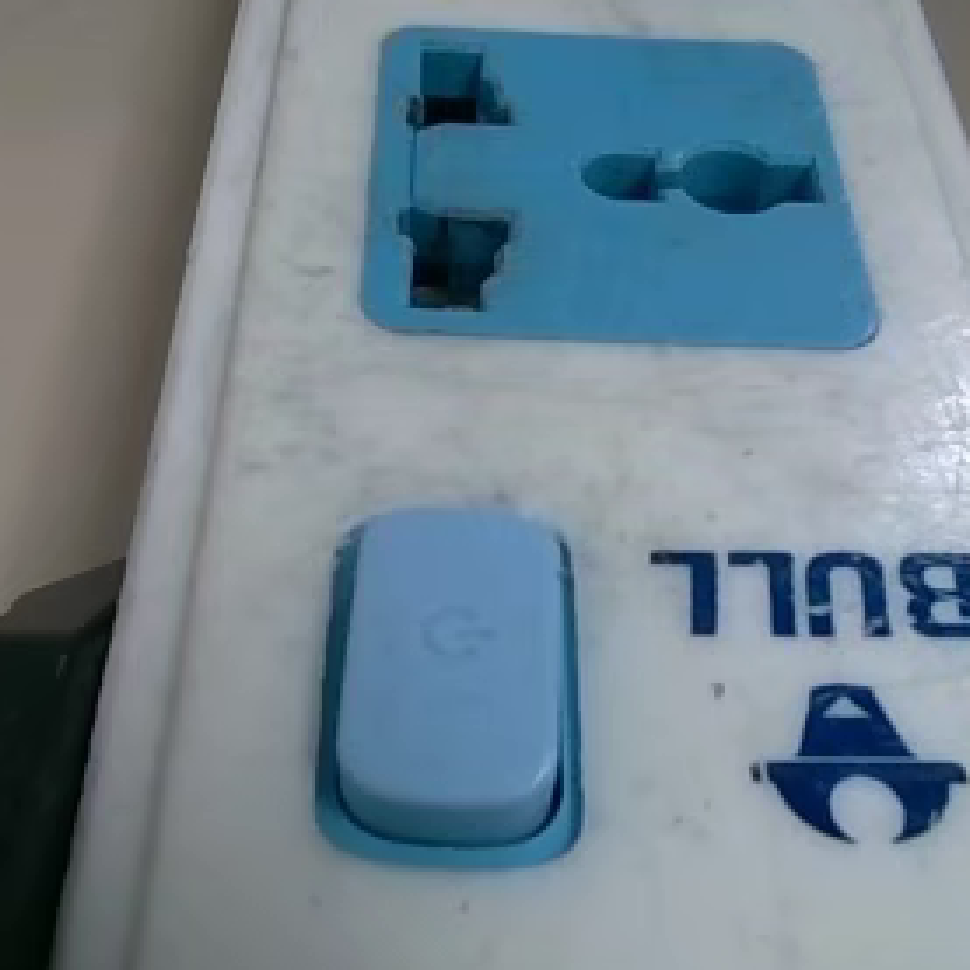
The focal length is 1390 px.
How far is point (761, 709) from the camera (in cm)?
7.1
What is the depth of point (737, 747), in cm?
7.0
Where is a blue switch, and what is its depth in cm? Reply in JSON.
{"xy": [453, 758], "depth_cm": 6.6}
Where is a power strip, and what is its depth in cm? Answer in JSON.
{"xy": [639, 803], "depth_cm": 6.8}
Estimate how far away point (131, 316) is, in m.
0.13
